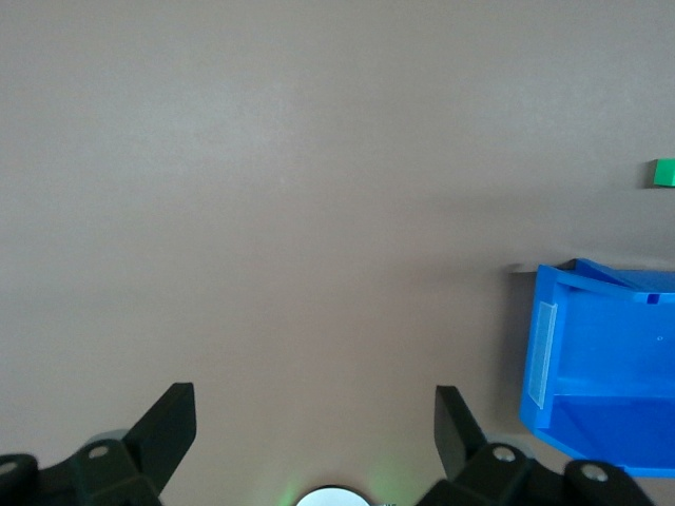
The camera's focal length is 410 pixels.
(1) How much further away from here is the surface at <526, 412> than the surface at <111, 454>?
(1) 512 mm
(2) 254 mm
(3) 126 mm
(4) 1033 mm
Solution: (1)
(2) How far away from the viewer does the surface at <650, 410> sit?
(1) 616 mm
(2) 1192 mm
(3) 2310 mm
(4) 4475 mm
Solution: (1)
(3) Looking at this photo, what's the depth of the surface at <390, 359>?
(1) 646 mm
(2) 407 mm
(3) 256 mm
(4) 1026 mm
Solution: (1)
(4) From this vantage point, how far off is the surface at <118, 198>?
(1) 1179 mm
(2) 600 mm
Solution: (2)
